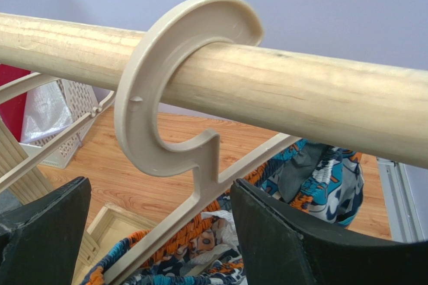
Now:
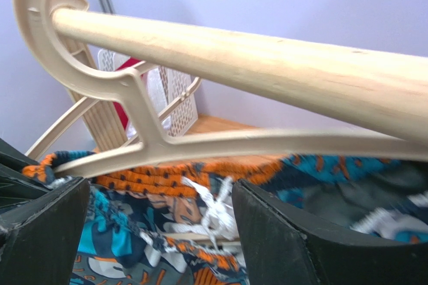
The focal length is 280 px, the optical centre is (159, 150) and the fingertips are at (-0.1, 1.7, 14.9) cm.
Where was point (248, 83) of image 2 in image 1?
[164, 95]
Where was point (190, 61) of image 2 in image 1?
[89, 71]
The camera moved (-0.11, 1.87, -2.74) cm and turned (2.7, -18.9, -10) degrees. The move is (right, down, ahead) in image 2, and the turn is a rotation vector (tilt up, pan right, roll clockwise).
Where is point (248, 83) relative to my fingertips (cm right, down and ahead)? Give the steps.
In image 1: (164, 95)
Lens distortion: small
Corrected for the turn = (164, 95) rotated by (-2.7, 18.9, 10) degrees = (269, 116)
Parallax in y = 116 − 83 = 33 px
Pixels from centre = 116 − 150 = -34 px
Depth = (focal length × move down − pixels from centre × move ahead) / parallax = (280 × 1.87 − (-34) × (-2.74)) / 33 = (523.6 − 93.16) / 33 = 430.44 / 33 = 13.0 cm
Right of the camera = (x − centre x) × depth / focal length = (248 − 159) × 13.0 / 280 = 4.1 cm
Down from the camera = (y − centre y) × depth / focal length = (83 − 150) × 13.0 / 280 = -3.1 cm
From the fingertips = (right, down, depth) − fingertips = (4.1, -3.1, 13.0) − (-0.1, 1.7, 14.9) = (4.2, -4.8, -1.9) cm
If I closed now, would that point be between the fingertips? no
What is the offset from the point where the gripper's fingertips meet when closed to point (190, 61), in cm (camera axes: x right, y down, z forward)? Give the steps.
In image 1: (89, 71)
Lens distortion: small
Corrected for the turn = (89, 71) rotated by (-2.7, 18.9, 10) degrees = (196, 84)
Parallax in y = 84 − 61 = 23 px
Pixels from centre = 84 − 150 = -66 px
Depth = (focal length × move down − pixels from centre × move ahead) / parallax = (280 × 1.87 − (-66) × (-2.74)) / 23 = (523.6 − 180.84) / 23 = 342.76 / 23 = 14.9 cm
Right of the camera = (x − centre x) × depth / focal length = (190 − 159) × 14.9 / 280 = 1.6 cm
Down from the camera = (y − centre y) × depth / focal length = (61 − 150) × 14.9 / 280 = -4.7 cm
From the fingertips = (right, down, depth) − fingertips = (1.6, -4.7, 14.9) − (-0.1, 1.7, 14.9) = (1.7, -6.4, 0.0) cm
If I closed now, would that point be between the fingertips? no
